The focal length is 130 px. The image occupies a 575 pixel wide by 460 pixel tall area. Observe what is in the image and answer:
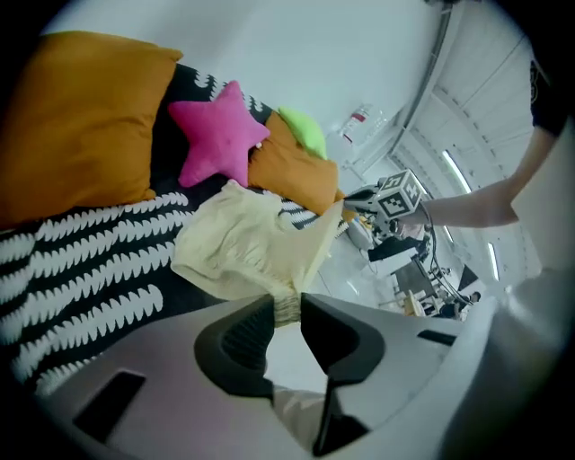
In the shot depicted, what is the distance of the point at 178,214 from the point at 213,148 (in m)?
0.21

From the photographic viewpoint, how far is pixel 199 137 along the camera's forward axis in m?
0.31

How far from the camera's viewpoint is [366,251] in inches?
108.39

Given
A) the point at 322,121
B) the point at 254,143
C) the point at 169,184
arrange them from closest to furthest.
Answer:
the point at 169,184 < the point at 254,143 < the point at 322,121

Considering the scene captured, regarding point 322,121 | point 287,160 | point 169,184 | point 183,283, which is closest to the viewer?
point 183,283

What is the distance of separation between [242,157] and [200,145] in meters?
0.14

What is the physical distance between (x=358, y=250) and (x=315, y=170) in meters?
2.32

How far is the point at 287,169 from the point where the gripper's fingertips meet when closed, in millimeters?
552

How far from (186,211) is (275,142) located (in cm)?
45.9

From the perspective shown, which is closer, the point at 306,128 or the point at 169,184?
the point at 169,184

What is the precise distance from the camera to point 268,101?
21.55 inches

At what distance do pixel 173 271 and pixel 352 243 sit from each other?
9.076 ft

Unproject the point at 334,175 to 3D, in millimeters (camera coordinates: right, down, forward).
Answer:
(290, -319, 773)

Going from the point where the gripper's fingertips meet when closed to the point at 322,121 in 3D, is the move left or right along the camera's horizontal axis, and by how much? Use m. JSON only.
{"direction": "right", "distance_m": 0.301}

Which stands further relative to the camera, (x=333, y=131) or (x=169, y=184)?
(x=333, y=131)

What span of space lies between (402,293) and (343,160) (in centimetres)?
340.6

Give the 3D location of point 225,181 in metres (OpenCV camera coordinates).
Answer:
(-0.225, -0.169, 0.451)

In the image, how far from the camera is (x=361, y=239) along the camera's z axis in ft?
7.95

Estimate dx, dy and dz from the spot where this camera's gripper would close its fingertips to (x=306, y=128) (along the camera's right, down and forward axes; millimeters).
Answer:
(90, -554, 476)

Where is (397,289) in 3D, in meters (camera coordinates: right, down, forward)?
(2.784, 1.573, 2.683)

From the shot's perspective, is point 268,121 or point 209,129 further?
point 268,121

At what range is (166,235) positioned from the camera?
235 mm

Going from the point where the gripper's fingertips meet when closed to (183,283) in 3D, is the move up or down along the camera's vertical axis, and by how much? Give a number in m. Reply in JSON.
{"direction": "down", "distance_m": 0.057}

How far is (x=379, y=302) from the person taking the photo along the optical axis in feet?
6.01

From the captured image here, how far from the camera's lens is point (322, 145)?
28.23 inches

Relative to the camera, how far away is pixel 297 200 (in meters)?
0.66

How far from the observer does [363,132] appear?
112.4 centimetres
